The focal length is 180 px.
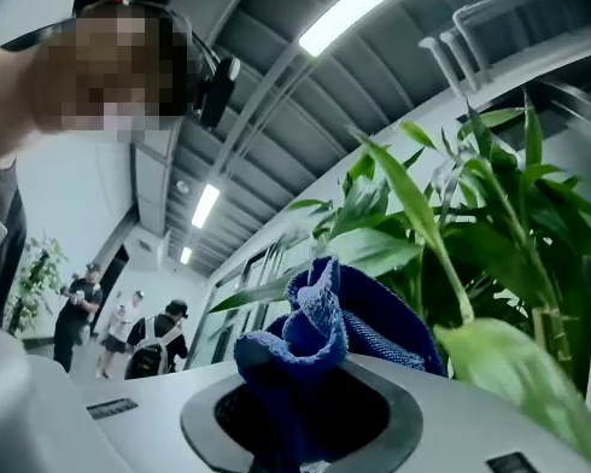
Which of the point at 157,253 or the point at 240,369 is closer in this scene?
the point at 240,369

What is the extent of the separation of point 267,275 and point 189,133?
2.491 metres

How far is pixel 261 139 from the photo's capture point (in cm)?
243.4

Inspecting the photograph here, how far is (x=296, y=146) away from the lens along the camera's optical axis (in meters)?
2.432

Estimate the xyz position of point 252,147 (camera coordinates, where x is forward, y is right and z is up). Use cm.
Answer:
(257.1, -62.7, 130.0)

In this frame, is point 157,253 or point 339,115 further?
point 157,253

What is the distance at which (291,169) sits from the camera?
2722 mm

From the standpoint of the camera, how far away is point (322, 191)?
90.82 inches

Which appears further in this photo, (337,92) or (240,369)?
(337,92)

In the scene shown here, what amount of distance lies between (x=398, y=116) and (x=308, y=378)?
2.560m

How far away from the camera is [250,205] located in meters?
3.502

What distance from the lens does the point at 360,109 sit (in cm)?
186.4

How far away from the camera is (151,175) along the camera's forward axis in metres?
2.716

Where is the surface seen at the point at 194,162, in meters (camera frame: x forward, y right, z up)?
(2.936, -1.743, 1.312)

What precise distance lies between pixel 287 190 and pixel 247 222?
4.321 ft

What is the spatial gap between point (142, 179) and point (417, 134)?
4001mm

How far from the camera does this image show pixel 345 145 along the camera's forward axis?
225.4 cm

